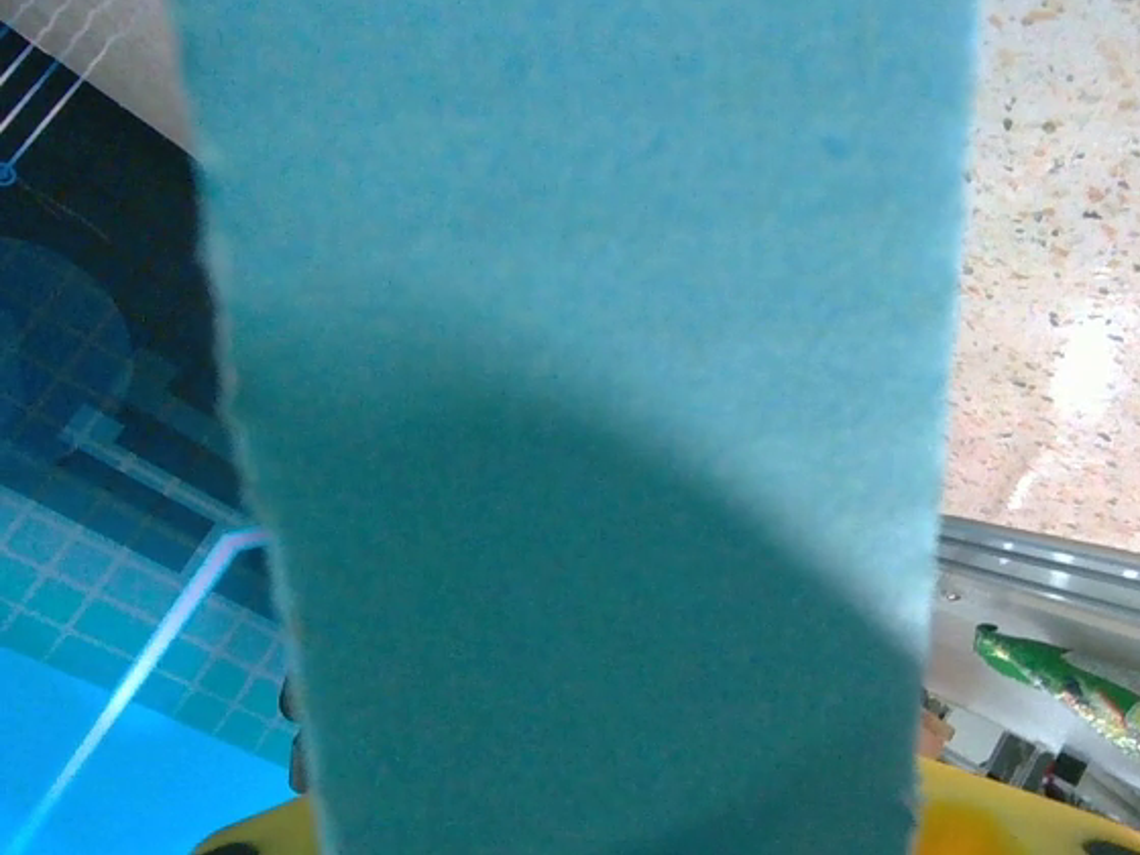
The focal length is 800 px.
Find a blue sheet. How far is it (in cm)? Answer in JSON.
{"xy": [591, 371], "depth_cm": 4.7}
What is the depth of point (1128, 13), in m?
0.100
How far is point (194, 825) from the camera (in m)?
0.694
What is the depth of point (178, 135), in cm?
55.5
